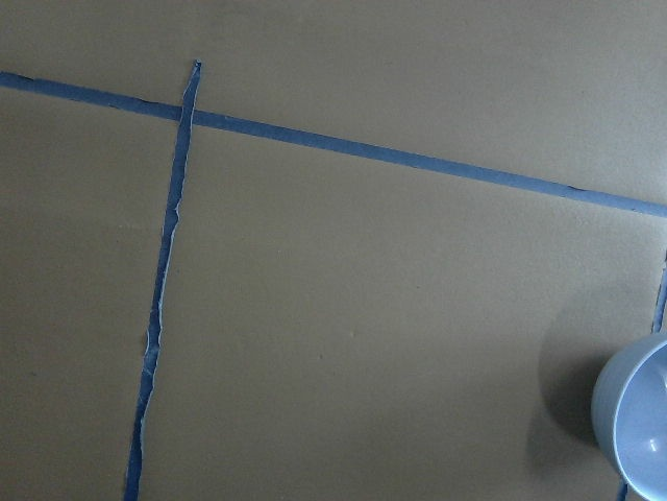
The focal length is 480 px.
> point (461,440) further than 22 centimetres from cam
Yes.
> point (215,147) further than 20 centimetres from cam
Yes.
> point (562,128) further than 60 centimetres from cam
No.
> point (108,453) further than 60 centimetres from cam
No.
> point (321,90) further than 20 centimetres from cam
Yes.
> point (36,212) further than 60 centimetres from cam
No.
